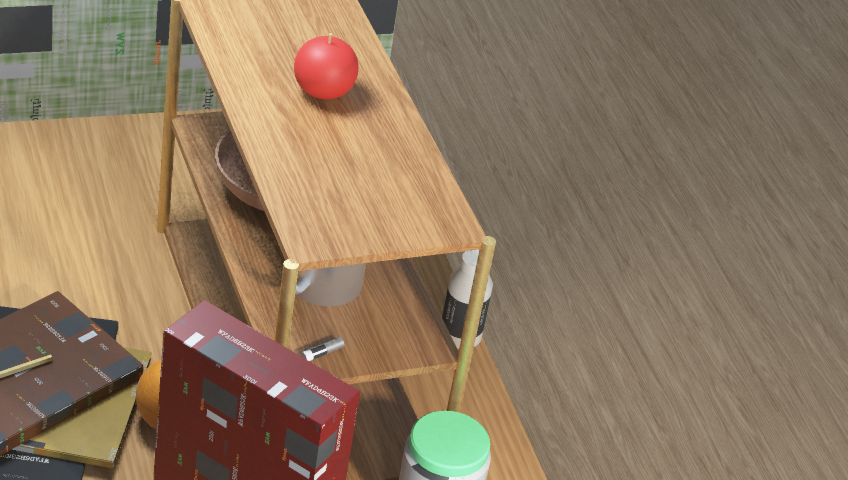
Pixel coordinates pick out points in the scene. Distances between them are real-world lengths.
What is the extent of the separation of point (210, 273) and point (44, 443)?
323 millimetres

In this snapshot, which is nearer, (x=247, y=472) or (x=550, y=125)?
(x=247, y=472)

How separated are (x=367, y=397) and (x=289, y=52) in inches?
14.60

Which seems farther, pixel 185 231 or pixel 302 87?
pixel 185 231

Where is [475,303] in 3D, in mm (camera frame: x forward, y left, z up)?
(1774, -48, -59)

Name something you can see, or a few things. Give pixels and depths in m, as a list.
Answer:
- battery [323,349]: 1.803 m

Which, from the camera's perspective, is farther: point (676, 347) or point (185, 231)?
point (676, 347)

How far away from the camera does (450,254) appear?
324.3cm

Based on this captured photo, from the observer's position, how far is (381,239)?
5.625 feet

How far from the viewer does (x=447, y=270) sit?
85.97 inches

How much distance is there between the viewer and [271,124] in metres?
1.82

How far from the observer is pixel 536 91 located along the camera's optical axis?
3655mm

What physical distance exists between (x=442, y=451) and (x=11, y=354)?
18.36 inches

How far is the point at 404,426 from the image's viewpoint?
1968 mm

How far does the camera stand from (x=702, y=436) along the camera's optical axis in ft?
9.79

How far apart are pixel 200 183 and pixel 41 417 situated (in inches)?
11.74

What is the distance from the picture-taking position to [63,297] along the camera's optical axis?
2.00 meters

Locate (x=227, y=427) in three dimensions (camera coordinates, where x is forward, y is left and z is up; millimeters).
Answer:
(1653, 171, -164)
